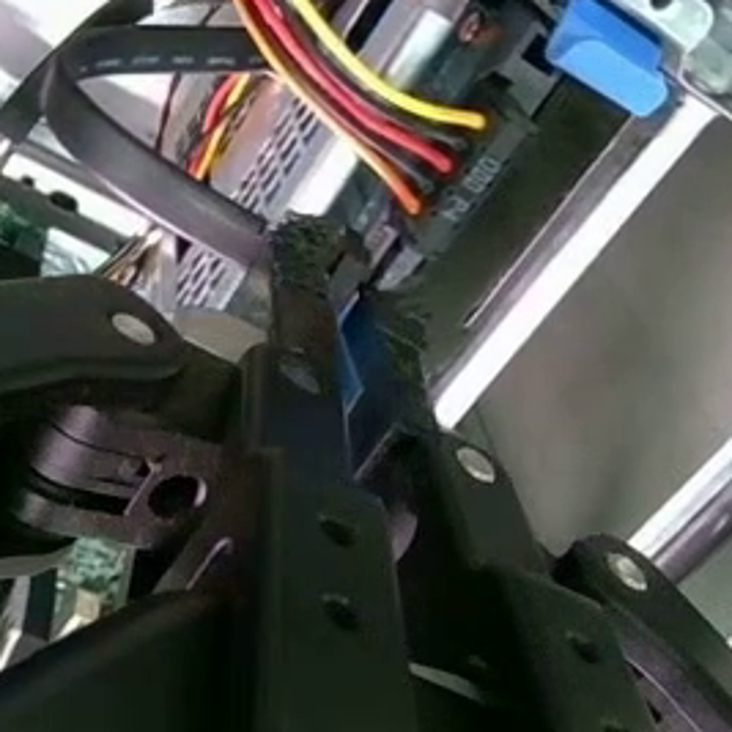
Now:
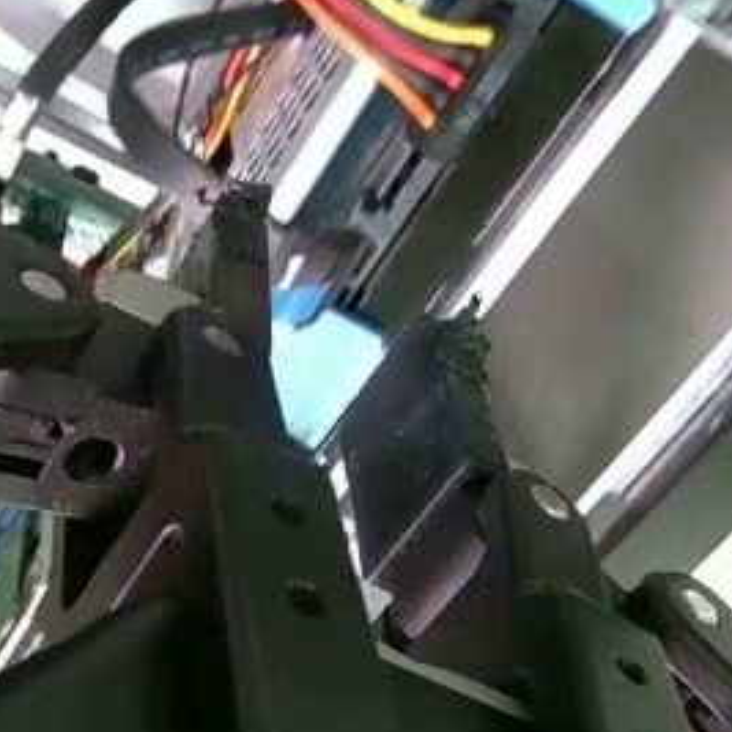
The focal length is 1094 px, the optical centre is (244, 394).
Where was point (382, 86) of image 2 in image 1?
[363, 162]
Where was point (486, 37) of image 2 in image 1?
[477, 120]
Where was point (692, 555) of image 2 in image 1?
hidden
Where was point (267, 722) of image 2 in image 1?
on the gripper
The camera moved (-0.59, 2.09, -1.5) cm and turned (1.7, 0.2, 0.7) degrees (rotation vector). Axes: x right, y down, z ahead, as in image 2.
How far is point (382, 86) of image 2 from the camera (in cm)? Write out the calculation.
In image 1: (363, 162)
Lens distortion: small
Corrected for the turn = (363, 162) rotated by (-1.7, -0.2, -0.7) degrees = (356, 194)
Parallax in y = 194 - 86 = 108 px
Pixels from centre = 194 - 394 = -200 px
Depth = (focal length × move down - pixels from centre × move ahead) / parallax = (1094 × 2.09 - (-200) × (-1.5)) / 108 = (2286.46 - 300) / 108 = 1986.46 / 108 = 18.4 cm
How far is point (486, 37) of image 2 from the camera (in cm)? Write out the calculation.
In image 1: (477, 120)
Lens distortion: small
Corrected for the turn = (477, 120) rotated by (-1.7, -0.2, -0.7) degrees = (468, 152)
Parallax in y = 152 - 37 = 115 px
Pixels from centre = 152 - 394 = -242 px
Depth = (focal length × move down - pixels from centre × move ahead) / parallax = (1094 × 2.09 - (-242) × (-1.5)) / 115 = (2286.46 - 363) / 115 = 1923.46 / 115 = 16.7 cm
